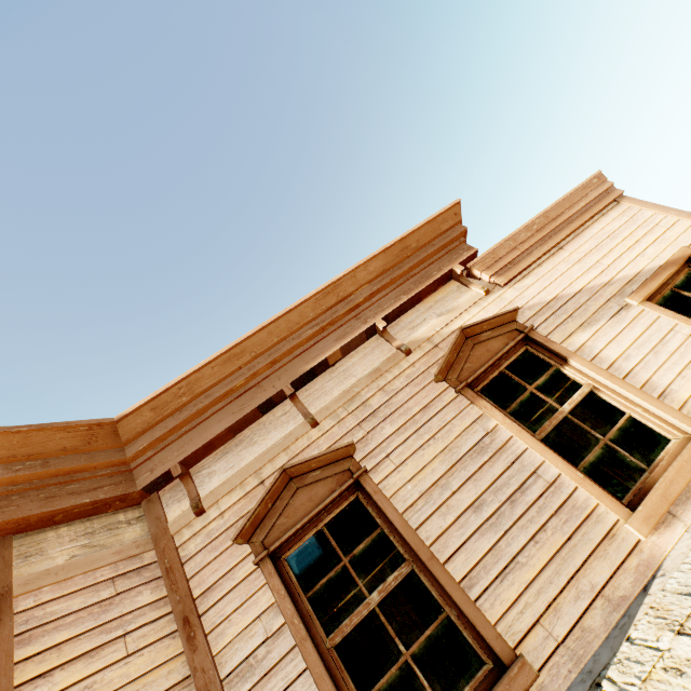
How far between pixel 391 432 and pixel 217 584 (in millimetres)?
2074

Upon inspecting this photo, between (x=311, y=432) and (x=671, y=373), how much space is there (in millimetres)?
3697

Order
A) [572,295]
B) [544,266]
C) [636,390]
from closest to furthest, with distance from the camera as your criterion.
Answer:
[636,390]
[572,295]
[544,266]

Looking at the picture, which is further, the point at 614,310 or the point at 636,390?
the point at 614,310

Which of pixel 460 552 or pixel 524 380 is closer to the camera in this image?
pixel 460 552

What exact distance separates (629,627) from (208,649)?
3.03 meters

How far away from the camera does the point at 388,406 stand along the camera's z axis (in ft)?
12.5

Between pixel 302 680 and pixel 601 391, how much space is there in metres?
3.71

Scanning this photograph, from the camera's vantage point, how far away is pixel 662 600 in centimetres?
227

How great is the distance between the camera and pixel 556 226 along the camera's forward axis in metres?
5.01

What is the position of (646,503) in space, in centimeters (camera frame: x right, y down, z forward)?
(240, 126, 275)

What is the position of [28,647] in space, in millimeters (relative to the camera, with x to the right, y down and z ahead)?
(-2216, 2110, 2416)

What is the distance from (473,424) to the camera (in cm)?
349

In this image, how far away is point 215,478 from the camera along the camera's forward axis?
3658mm

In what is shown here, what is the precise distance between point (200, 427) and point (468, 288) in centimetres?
380

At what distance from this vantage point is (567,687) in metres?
2.25

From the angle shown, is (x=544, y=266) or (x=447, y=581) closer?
(x=447, y=581)

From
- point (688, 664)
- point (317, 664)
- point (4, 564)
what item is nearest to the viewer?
point (688, 664)

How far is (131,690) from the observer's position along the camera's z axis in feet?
8.04

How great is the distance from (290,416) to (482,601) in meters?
2.42

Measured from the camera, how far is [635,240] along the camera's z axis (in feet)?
15.4

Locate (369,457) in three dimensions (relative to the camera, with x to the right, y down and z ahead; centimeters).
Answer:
(25, 113, 349)

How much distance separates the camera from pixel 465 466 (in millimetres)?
3250
